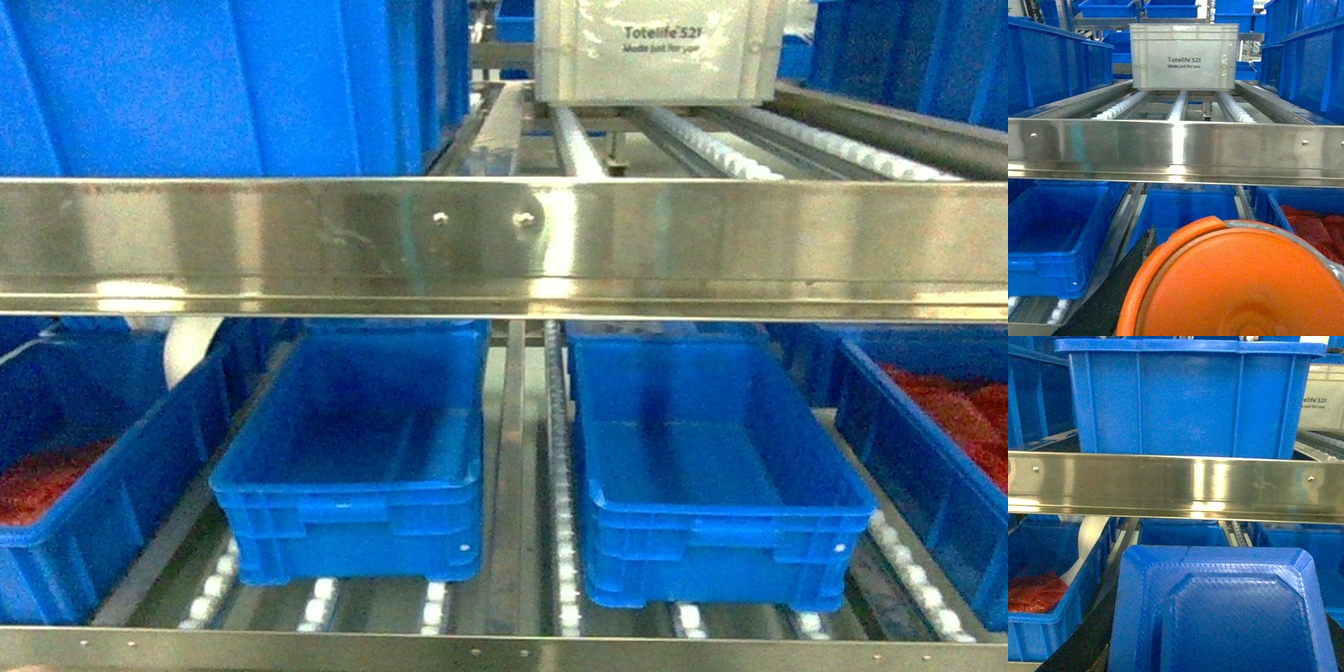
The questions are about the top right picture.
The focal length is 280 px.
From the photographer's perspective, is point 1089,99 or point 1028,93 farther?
point 1089,99

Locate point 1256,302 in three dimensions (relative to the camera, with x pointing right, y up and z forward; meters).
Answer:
(0.021, -0.035, 0.071)

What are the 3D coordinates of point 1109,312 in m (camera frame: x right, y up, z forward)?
(-0.016, -0.035, 0.067)

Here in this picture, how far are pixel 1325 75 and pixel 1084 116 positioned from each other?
0.51 metres

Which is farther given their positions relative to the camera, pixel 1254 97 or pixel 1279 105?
pixel 1254 97

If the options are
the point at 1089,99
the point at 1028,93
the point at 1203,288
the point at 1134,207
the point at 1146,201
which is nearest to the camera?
the point at 1203,288

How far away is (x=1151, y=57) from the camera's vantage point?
1015mm

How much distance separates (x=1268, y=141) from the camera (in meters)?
0.41

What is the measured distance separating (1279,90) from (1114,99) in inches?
19.60

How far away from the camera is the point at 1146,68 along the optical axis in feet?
3.38

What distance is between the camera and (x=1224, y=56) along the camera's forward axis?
3.281 ft

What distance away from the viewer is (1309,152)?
41.7 centimetres

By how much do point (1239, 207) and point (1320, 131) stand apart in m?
0.91

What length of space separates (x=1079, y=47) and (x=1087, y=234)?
54.0 centimetres

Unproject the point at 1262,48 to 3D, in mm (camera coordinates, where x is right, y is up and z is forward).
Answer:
(322, 444, 1048)

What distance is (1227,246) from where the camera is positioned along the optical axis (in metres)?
0.07

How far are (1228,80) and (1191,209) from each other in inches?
19.57

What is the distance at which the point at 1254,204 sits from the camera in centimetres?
121.6

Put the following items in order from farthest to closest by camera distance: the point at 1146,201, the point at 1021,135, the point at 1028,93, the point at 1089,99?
the point at 1146,201, the point at 1089,99, the point at 1028,93, the point at 1021,135

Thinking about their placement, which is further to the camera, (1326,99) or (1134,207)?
(1134,207)

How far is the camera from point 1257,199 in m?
1.16

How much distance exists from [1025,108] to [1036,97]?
1.89 inches

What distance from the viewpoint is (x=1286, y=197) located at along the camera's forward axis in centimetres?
108.6
